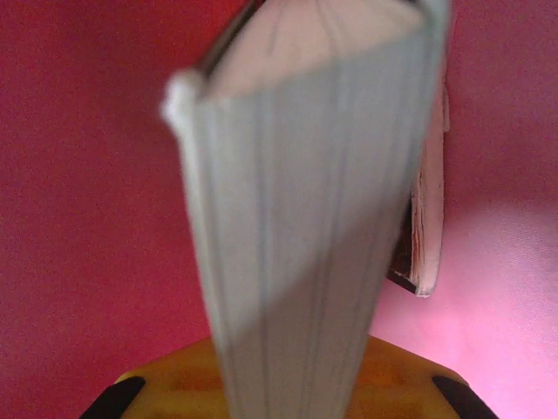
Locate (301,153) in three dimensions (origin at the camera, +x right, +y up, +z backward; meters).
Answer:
(0.003, 0.008, -0.044)

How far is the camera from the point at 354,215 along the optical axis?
0.160 ft

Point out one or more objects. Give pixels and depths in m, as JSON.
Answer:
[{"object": "book", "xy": [305, 219], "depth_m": 0.046}]

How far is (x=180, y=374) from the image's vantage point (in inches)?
2.66

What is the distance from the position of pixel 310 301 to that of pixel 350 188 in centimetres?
1.8

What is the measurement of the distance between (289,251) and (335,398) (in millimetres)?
27

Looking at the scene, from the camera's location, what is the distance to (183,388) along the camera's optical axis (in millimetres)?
67

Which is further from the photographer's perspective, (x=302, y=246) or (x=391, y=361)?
(x=391, y=361)

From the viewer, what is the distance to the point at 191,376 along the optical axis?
0.07 meters

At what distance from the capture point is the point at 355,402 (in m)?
0.06

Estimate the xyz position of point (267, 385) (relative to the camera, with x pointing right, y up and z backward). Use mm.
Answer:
(-2, -28, -56)

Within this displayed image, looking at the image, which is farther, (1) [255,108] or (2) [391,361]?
(2) [391,361]

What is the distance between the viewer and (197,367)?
7.0 cm

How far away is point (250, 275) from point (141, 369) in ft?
0.12

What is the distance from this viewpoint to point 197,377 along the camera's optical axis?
7.0 cm

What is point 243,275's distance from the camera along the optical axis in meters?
0.05
